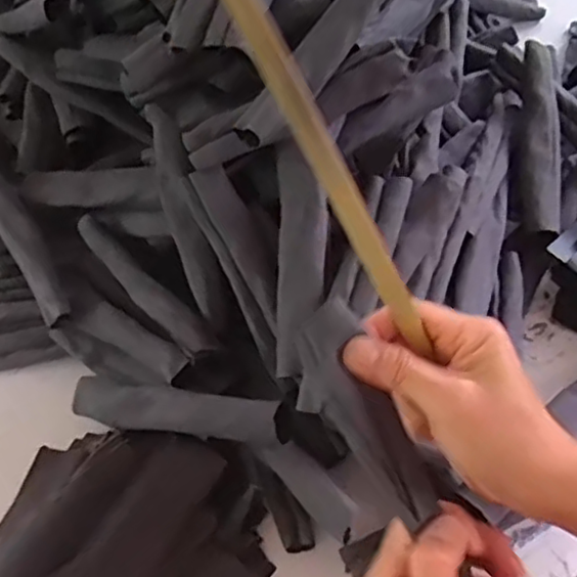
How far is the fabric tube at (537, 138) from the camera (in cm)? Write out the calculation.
Endpoints: (539, 42), (539, 235)
Physical span ≈ 17.6 cm
Span in pixels = 235 - 42 = 193 px
Focal length ≈ 660 px
Depth = focal length * physical span / span in pixels = 660 * 17.6 / 193 = 60.2 cm
